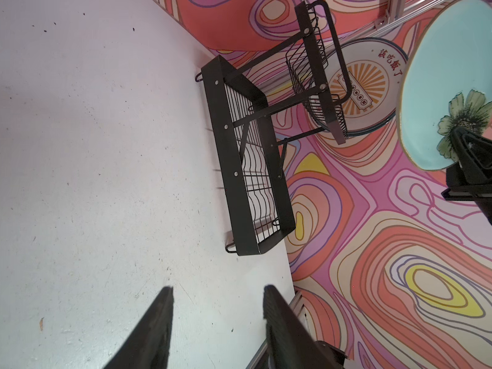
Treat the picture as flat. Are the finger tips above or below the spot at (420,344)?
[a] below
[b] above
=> [b] above
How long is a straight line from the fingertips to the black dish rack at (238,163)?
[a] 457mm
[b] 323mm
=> [b] 323mm
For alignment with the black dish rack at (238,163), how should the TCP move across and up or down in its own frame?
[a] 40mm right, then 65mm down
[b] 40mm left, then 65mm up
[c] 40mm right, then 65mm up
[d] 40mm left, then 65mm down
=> [a] 40mm right, then 65mm down
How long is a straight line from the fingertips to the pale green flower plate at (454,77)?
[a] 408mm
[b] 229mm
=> [a] 408mm
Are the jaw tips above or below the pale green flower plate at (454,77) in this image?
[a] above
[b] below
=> [b] below
